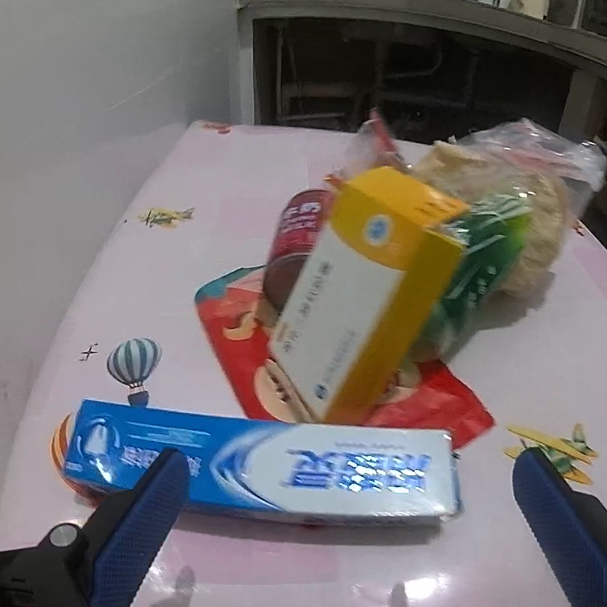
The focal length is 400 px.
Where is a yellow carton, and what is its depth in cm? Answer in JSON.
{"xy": [377, 270], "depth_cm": 18.8}
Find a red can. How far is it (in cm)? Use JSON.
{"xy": [304, 215], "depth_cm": 26.6}
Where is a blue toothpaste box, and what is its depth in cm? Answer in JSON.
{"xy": [250, 468], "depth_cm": 17.5}
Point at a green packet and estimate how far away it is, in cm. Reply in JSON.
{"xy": [493, 229], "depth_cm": 25.4}
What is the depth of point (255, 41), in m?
0.956
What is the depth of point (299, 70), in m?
1.348
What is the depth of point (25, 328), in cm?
24.0
